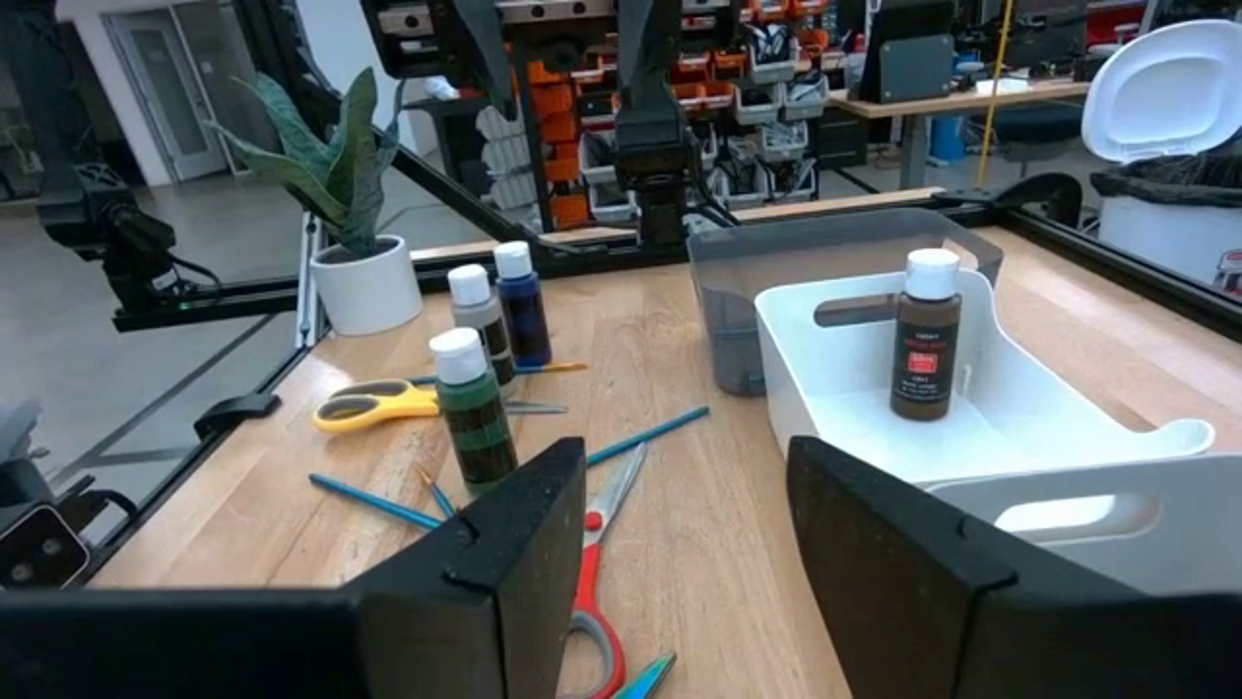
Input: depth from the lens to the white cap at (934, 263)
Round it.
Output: The white cap at (934, 263) is at a depth of 34 centimetres.
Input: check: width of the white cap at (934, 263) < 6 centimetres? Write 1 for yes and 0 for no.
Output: 1
